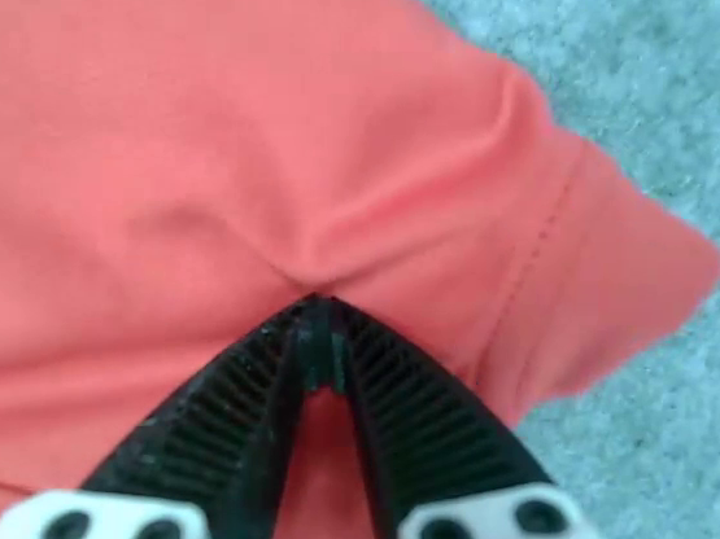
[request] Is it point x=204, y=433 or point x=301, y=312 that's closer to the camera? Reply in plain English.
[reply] The closer one is point x=204, y=433.
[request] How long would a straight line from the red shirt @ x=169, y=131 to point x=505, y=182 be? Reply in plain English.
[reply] About 2.7 inches.
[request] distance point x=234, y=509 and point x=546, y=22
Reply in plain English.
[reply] Around 4.0 inches.
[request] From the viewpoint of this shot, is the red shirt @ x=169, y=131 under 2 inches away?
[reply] no
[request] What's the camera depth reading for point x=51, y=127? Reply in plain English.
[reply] Around 4.2 inches.
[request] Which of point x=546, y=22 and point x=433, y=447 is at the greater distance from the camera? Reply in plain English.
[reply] Point x=546, y=22, I'd say.
